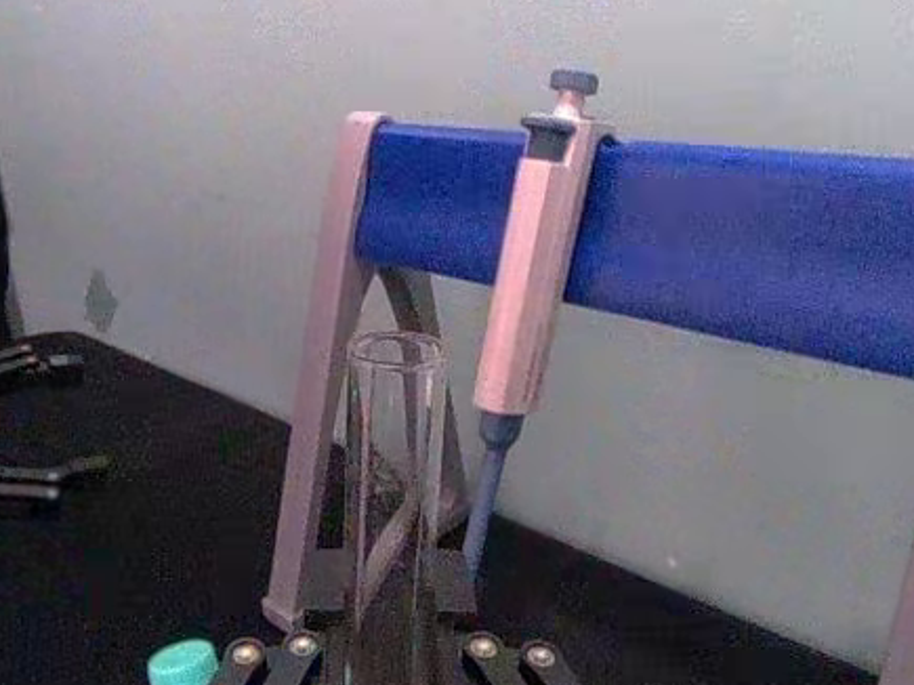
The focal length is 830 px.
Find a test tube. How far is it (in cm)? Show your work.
Location: (406, 459)
Opposite edges: (344, 536), (433, 537)
Span in the image = sqrt((433 - 344)**2 + (537 - 536)**2) = 89 px
Real span ~ 1.5 cm
Distance from the camera = focal length * real span / span in the image = 830 * 1.5 / 89 = 14.0 cm
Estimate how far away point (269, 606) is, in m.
0.459
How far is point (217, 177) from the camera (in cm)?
69.5
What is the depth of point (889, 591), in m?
0.400
